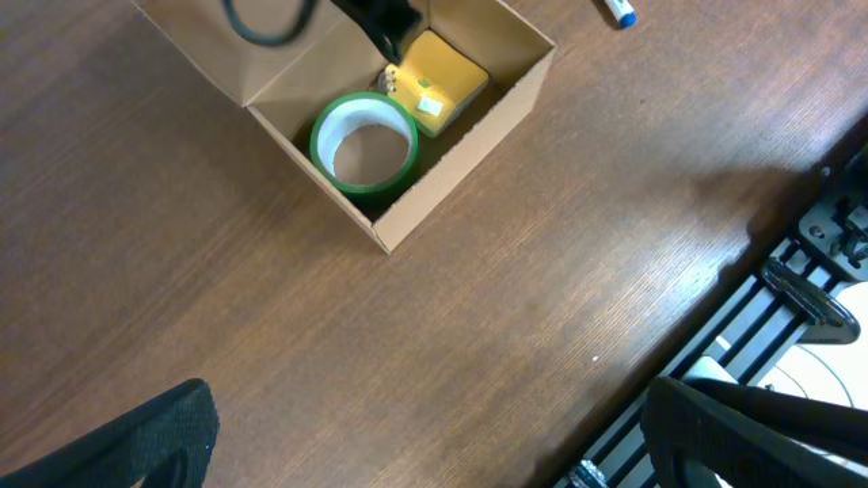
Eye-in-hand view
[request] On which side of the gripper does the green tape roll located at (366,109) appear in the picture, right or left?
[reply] Left
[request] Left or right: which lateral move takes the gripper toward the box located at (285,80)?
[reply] Left
